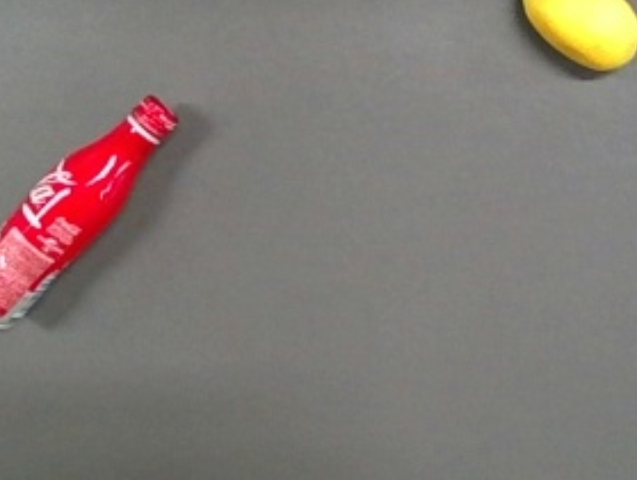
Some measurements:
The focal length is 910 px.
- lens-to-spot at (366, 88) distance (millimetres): 582
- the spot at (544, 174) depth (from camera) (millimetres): 586
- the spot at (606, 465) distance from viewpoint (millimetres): 623
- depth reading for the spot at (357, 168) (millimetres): 589
